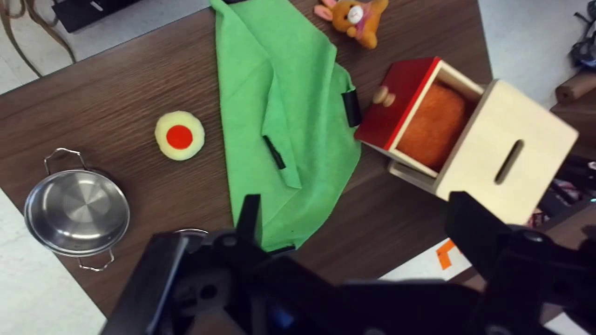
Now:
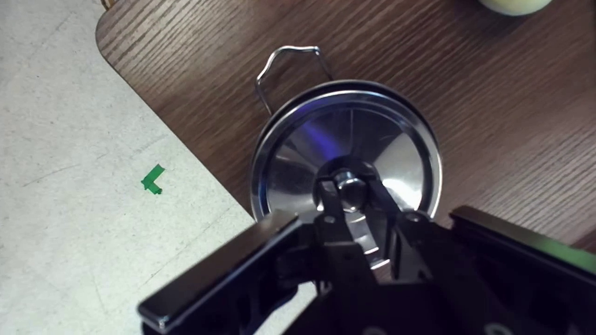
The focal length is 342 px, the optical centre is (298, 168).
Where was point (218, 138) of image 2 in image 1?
[19, 181]
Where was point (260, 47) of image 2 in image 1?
[52, 142]
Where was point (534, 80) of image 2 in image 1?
[198, 182]
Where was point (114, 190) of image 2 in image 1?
out of view
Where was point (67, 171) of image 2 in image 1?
out of view
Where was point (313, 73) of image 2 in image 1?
[81, 159]
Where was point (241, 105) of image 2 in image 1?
[37, 167]
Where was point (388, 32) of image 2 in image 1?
[124, 148]
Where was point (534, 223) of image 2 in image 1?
hidden
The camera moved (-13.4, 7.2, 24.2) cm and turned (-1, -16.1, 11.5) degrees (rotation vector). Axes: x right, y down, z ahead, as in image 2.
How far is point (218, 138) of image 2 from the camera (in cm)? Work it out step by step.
In image 1: (19, 181)
Lens distortion: small
With the camera's turn undone = (19, 181) rotated by (1, 16.1, -11.5) degrees = (158, 211)
Shift in y = 211 - 138 = 73 px
Pixels from centre = 211 - 168 = 43 px
Depth = (focal length × move down - pixels from centre × move ahead) / shift = (342 × 7.2 - 43 × 24.2) / 73 = (2462.4 - 1040.6) / 73 = 1421.8 / 73 = 19.5 cm
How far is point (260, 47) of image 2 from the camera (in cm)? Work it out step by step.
In image 1: (52, 142)
Lens distortion: small
With the camera's turn undone = (52, 142) rotated by (1, 16.1, -11.5) degrees = (175, 174)
Shift in y = 174 - 47 = 127 px
Pixels from centre = 174 - 168 = 6 px
Depth = (focal length × move down - pixels from centre × move ahead) / shift = (342 × 7.2 - 6 × 24.2) / 127 = (2462.4 - 145.2) / 127 = 2317.2 / 127 = 18.2 cm
